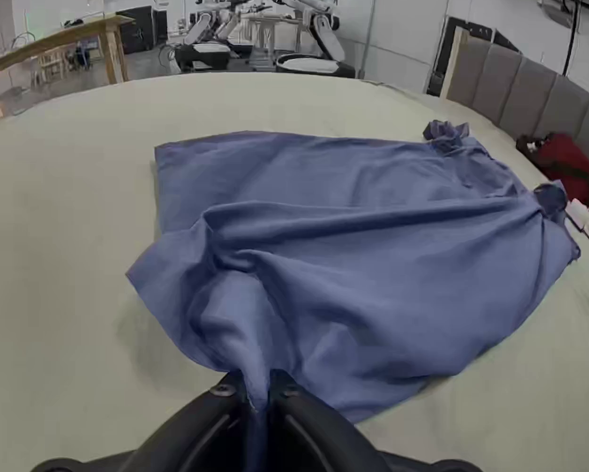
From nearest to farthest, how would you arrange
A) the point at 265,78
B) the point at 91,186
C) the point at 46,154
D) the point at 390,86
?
the point at 91,186 < the point at 46,154 < the point at 265,78 < the point at 390,86

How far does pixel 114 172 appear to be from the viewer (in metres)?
0.248

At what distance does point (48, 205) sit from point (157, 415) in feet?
0.797

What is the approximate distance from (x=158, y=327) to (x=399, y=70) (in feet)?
10.607

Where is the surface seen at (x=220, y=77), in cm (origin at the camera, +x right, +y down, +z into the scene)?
(-19.9, -46.4, 67.4)

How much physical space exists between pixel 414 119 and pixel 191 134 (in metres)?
0.517

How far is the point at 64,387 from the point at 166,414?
65 millimetres

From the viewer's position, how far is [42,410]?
0.258ft

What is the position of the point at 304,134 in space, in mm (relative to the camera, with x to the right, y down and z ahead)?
(18, -147, 373)

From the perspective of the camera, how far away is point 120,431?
0.290 ft

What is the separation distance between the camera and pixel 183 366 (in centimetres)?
12.1

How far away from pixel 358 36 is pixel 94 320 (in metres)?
3.822

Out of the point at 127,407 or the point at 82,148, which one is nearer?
the point at 127,407

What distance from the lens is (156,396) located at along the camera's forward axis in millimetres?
107

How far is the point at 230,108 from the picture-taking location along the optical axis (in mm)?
434

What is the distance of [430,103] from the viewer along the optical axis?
2.723ft

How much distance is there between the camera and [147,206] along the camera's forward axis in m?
0.211

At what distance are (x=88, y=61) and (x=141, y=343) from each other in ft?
21.898

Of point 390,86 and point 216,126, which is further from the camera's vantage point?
point 390,86

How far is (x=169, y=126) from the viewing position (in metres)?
0.351

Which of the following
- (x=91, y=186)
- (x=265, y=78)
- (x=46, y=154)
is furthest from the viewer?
(x=265, y=78)

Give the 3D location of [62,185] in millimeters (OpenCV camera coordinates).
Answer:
(-258, -64, 223)

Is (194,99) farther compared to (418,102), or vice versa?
(418,102)
